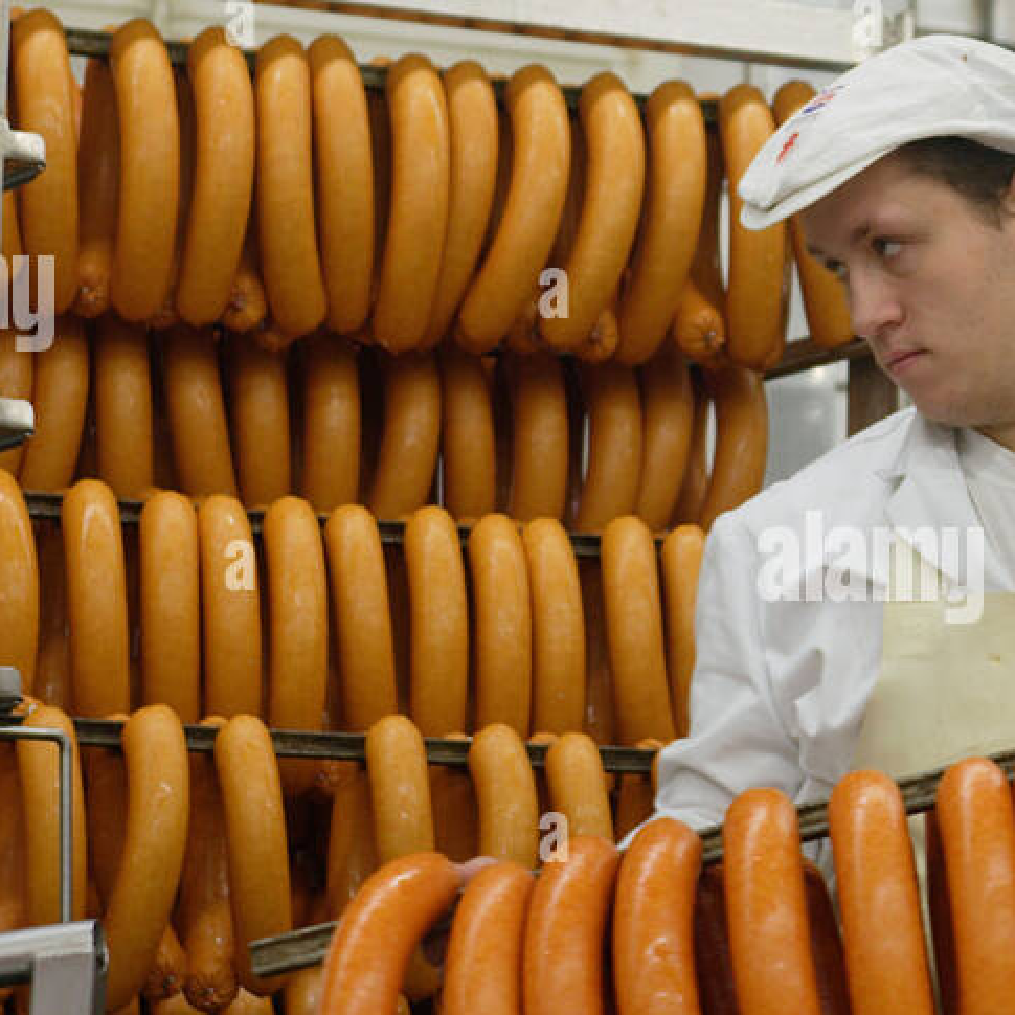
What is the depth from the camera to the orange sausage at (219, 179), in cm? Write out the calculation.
Edges: (219, 28), (202, 327)
Physical span across the view: about 30.8 cm
Span in the image = sqrt((219 - 202)^2 + (327 - 28)^2) = 299 px
Focal length: about 2880 px
Depth = focal length * physical span / span in the image = 2880 * 30.8 / 299 = 296.7 cm
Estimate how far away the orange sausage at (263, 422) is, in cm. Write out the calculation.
Edges: (248, 335), (260, 507)
Physical span across the view: about 19.0 cm
Span in the image = sqrt((260 - 248)^2 + (507 - 335)^2) = 172 px
Depth = focal length * physical span / span in the image = 2880 * 19.0 / 172 = 318.1 cm
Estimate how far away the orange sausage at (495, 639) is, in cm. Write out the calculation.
Edges: (498, 513), (506, 725)
Physical span across the view: about 22.9 cm
Span in the image = sqrt((506 - 498)^2 + (725 - 513)^2) = 212 px
Depth = focal length * physical span / span in the image = 2880 * 22.9 / 212 = 311.1 cm
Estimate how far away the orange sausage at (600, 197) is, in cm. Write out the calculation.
Edges: (621, 81), (566, 353)
Physical span across the view: about 30.2 cm
Span in the image = sqrt((621 - 566)^2 + (353 - 81)^2) = 278 px
Depth = focal length * physical span / span in the image = 2880 * 30.2 / 278 = 312.9 cm
